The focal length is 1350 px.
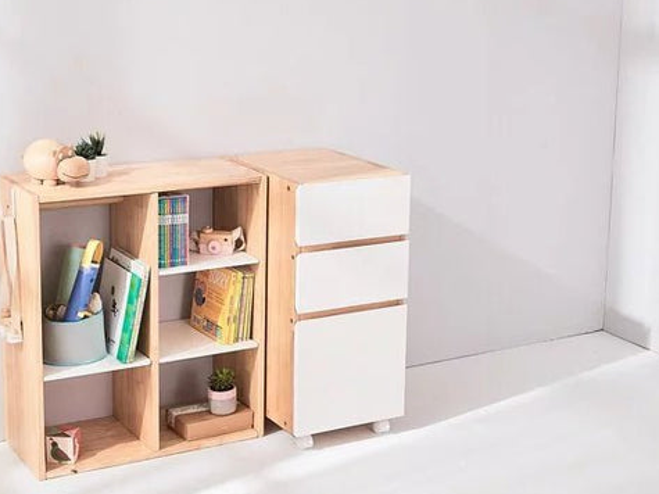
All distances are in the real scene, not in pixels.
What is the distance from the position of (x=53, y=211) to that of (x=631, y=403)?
1784mm

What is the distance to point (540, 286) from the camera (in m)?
4.52

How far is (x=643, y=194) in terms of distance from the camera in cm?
446

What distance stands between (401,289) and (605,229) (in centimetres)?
121

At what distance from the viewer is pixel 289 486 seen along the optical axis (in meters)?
3.43

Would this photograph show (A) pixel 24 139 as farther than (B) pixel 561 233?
No

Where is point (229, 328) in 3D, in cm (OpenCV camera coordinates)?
(-27, 22, 367)

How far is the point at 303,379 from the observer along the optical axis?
358 cm

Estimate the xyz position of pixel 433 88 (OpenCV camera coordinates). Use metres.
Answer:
(0.32, -0.49, 4.14)

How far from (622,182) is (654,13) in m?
0.58

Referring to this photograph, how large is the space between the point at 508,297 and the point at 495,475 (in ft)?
3.47

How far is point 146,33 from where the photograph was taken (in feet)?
11.9

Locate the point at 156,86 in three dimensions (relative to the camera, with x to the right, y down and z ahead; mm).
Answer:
(-469, -434, 3672)

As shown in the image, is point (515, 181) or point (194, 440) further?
point (515, 181)

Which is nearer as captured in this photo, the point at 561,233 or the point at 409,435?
the point at 409,435

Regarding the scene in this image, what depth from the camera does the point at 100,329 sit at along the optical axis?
3.51 metres

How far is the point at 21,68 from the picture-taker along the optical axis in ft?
11.4

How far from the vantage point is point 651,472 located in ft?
11.6

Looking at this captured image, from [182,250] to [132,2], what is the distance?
67cm

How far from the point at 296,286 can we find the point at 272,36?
2.48 feet

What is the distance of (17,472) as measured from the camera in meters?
3.48
